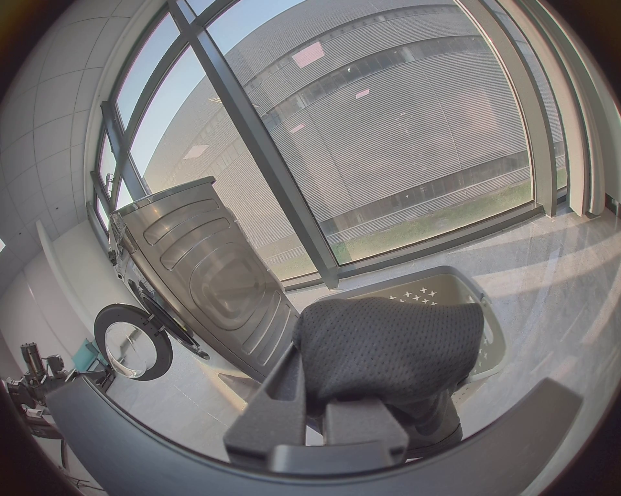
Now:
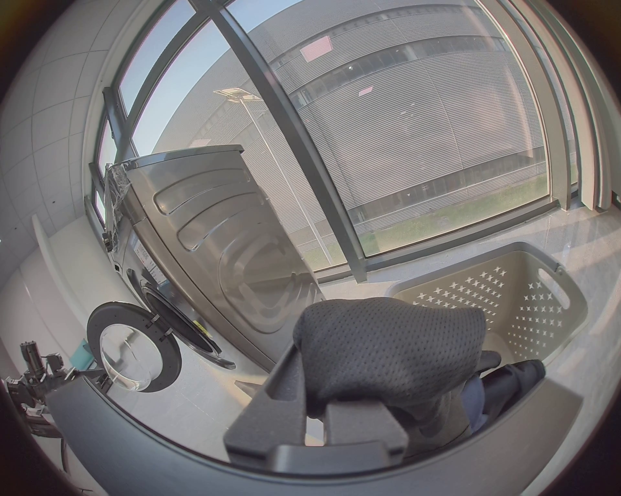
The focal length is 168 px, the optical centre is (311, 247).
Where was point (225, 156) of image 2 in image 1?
[200, 189]
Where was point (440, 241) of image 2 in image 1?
[408, 251]
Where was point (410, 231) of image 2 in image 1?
[380, 241]
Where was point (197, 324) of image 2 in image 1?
[179, 323]
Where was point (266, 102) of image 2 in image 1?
[237, 126]
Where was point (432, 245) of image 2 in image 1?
[400, 255]
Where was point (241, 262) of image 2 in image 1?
[209, 275]
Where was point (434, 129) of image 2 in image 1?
[399, 143]
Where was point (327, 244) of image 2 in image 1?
[302, 253]
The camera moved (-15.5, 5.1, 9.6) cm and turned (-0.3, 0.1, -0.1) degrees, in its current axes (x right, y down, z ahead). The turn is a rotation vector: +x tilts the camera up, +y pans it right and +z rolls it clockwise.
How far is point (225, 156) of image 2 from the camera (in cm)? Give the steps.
In image 1: (200, 189)
Lens distortion: too large to triangulate
Estimated depth: about 41.5 cm
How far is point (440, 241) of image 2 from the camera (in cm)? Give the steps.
In image 1: (408, 251)
Lens distortion: too large to triangulate
Estimated depth: about 78.2 cm
